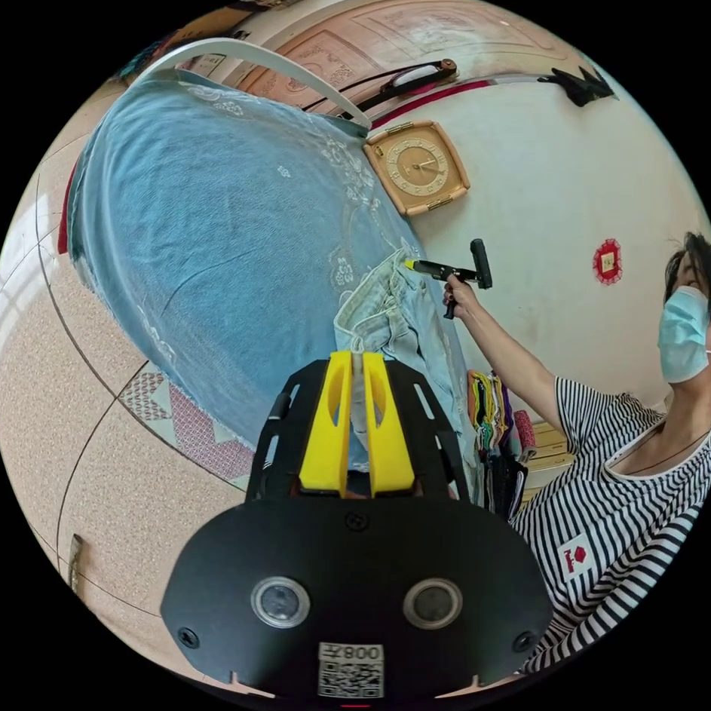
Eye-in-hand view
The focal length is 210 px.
In this image, the depth of the surface at (406, 455) is roughly 6.8 centimetres.
The straight-line distance between the surface at (471, 344) and the surface at (406, 455) is 144.9 centimetres.
The camera depth at the surface at (482, 297) is 107.4 centimetres.
